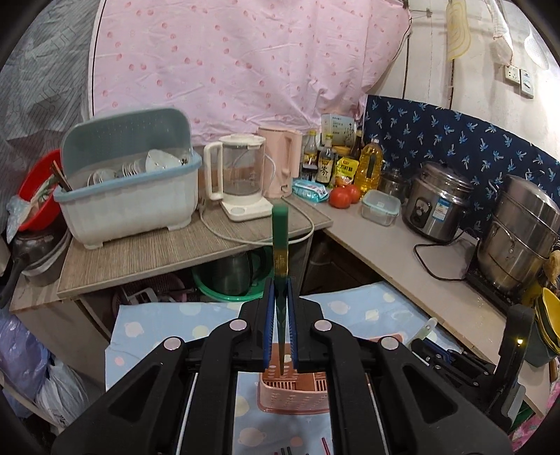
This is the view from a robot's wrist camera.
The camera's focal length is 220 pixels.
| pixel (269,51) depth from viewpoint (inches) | 24 |
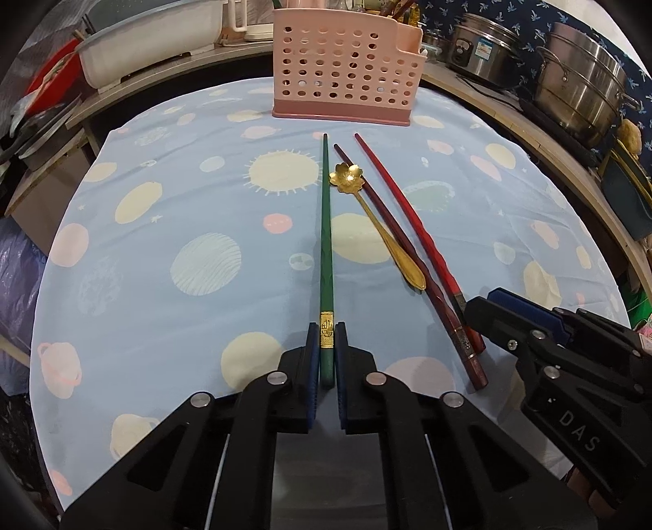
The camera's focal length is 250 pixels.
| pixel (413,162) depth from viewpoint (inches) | 9 |
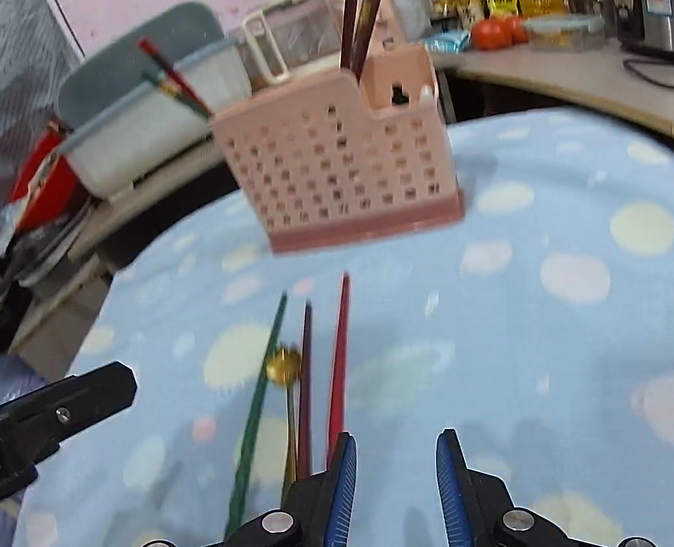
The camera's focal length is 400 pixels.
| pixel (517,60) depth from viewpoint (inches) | 25 |
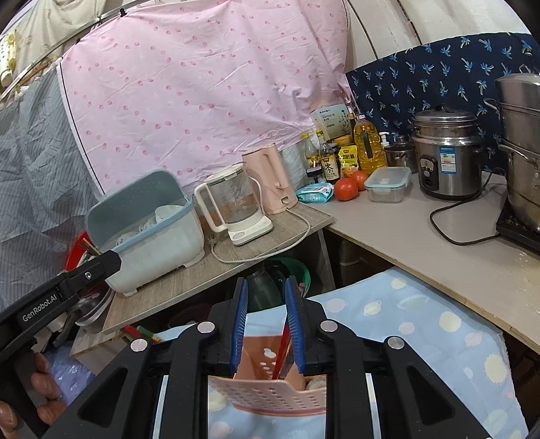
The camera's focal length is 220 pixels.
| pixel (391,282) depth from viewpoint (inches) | 16 |
